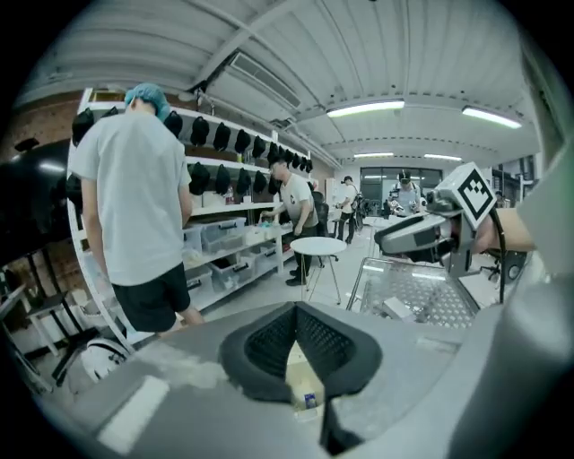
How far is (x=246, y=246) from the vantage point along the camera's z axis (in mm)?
1405

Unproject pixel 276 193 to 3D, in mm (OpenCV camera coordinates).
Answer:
(-187, -551, 1774)

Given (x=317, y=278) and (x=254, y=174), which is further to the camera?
(x=317, y=278)

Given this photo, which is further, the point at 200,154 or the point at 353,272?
the point at 353,272

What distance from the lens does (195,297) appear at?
1009 millimetres

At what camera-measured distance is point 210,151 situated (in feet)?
4.786

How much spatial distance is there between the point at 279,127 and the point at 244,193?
1999mm

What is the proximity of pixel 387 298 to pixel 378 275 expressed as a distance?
7.65 inches

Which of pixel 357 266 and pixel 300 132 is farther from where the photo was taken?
pixel 300 132

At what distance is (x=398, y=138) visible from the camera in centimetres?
259.2

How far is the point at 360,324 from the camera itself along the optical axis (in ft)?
0.223

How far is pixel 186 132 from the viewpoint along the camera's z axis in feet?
3.227

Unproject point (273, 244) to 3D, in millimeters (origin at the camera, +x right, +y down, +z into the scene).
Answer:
(-227, 143, 1840)

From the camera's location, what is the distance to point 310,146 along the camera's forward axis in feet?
10.005

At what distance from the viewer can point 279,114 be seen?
5.963 feet

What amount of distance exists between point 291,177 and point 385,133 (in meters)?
3.298

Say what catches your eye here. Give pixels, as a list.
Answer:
- bin (303, 376)

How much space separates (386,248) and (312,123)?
3491 mm
